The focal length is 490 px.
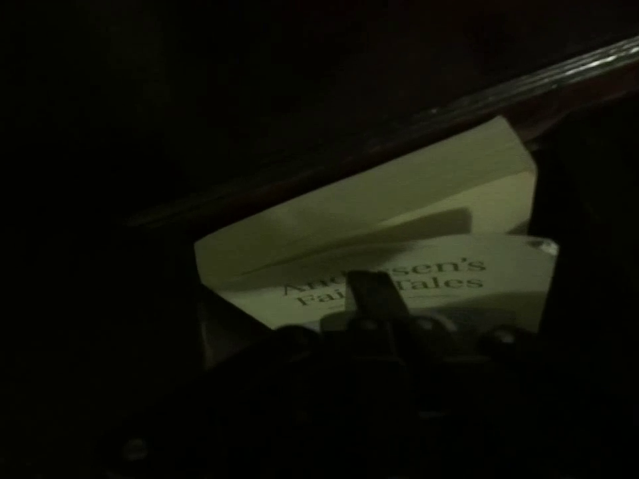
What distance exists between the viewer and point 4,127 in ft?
0.45

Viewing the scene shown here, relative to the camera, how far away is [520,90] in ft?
0.56

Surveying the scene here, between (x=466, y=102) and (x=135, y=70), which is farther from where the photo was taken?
(x=466, y=102)

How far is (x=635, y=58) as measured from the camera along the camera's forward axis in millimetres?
168

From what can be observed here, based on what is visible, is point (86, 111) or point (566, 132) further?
point (566, 132)

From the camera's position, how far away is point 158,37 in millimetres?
124

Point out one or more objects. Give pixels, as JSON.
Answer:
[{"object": "pale book", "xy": [368, 206]}]

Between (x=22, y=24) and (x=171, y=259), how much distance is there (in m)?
0.10

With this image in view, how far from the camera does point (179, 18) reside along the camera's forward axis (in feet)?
0.40

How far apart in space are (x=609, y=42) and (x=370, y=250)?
0.10 metres

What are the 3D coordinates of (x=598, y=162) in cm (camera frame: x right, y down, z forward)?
(9.4, -2.6, 17.3)

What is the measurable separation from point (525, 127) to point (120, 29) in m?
0.14

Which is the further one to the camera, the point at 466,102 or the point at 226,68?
the point at 466,102

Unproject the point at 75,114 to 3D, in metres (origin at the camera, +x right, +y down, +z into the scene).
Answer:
(-0.071, -0.036, 0.138)

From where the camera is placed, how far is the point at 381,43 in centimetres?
14.4

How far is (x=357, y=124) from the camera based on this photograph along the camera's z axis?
0.564ft

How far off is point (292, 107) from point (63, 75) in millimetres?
67

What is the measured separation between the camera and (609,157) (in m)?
0.17
